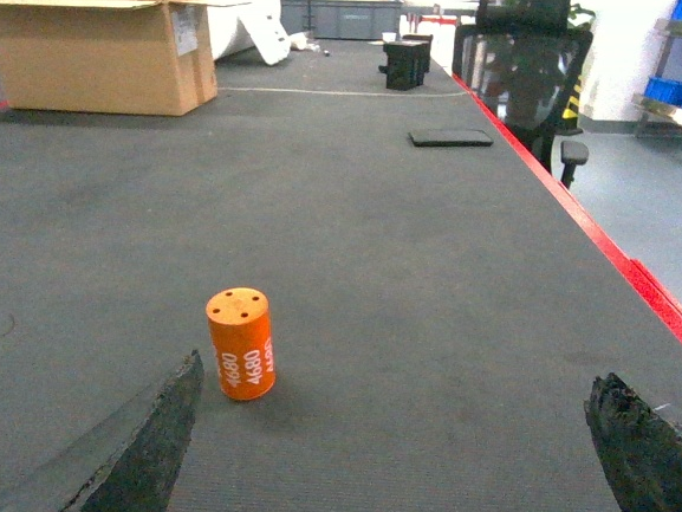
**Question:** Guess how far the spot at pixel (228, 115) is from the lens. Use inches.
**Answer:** 46.6 in

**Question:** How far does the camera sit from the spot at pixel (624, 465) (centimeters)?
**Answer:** 8.7 cm

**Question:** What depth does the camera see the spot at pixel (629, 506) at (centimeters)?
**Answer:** 8.6 cm

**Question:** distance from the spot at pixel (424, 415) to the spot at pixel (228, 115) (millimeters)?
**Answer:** 1005 mm

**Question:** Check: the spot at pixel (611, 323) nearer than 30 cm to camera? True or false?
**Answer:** false

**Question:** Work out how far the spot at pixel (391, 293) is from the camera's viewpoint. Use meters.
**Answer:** 0.511 m

